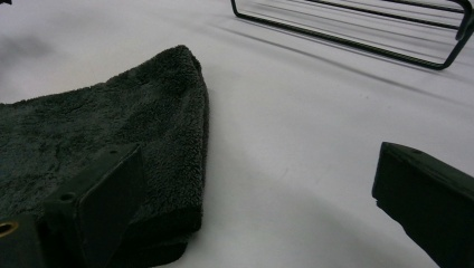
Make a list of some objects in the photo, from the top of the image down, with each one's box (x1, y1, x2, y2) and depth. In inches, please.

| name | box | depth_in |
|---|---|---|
| black wire rack | [231, 0, 474, 70] | 7.7 |
| dark gray towel | [0, 46, 208, 267] | 7.0 |

